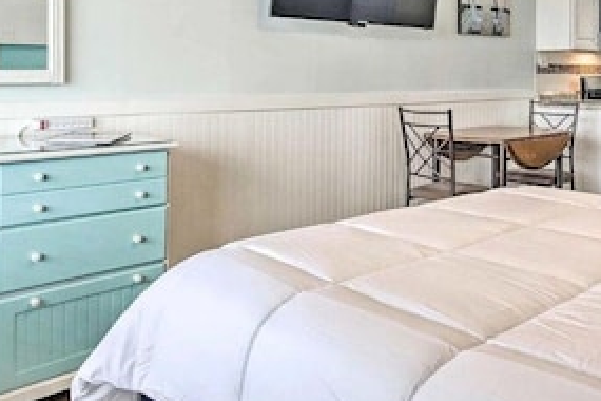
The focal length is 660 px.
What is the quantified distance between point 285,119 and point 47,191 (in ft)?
4.84

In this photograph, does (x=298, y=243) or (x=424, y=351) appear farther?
(x=298, y=243)

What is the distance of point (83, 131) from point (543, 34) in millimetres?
3822

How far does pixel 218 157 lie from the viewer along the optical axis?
3410 millimetres

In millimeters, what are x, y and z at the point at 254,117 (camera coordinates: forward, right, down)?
(3522, -236, -449)

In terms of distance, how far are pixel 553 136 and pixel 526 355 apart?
3283mm

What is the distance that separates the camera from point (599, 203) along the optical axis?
7.34ft

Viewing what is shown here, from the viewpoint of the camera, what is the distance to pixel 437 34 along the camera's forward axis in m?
4.36

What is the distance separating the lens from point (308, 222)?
387 centimetres

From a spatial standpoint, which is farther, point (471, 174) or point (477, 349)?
point (471, 174)

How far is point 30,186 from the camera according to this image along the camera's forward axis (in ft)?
8.00

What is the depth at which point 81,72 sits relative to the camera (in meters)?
2.93

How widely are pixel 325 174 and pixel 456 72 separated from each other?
4.54 feet

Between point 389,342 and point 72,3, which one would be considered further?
point 72,3

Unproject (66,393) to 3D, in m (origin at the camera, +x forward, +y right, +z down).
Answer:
(2.74, -0.85, 0.70)

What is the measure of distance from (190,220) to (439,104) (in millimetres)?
1971

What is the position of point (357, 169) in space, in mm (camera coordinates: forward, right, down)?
(4017, 355, -194)

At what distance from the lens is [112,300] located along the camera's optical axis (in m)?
2.71

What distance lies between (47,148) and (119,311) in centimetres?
68

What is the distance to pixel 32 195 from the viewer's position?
2450 millimetres

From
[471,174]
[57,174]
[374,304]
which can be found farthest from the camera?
[471,174]

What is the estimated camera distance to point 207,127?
3355 mm

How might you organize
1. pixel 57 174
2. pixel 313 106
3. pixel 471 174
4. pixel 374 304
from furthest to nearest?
pixel 471 174
pixel 313 106
pixel 57 174
pixel 374 304
